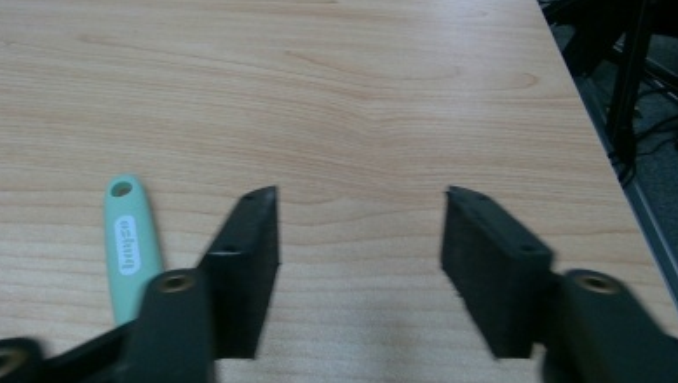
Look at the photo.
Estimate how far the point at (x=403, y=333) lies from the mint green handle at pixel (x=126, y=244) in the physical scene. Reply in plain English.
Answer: The vector from the mint green handle at pixel (x=126, y=244) to the point at (x=403, y=333) has a length of 10.2 cm.
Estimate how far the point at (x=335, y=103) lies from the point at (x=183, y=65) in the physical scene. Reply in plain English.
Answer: The vector from the point at (x=183, y=65) to the point at (x=335, y=103) has a length of 8.5 cm.
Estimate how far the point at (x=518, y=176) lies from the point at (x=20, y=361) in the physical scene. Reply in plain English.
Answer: The vector from the point at (x=20, y=361) to the point at (x=518, y=176) has a length of 17.5 cm.
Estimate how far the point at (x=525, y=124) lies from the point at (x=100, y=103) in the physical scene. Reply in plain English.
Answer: The vector from the point at (x=100, y=103) to the point at (x=525, y=124) has a length of 20.9 cm.
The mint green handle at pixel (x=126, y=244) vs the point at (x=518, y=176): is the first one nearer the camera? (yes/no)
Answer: Yes.
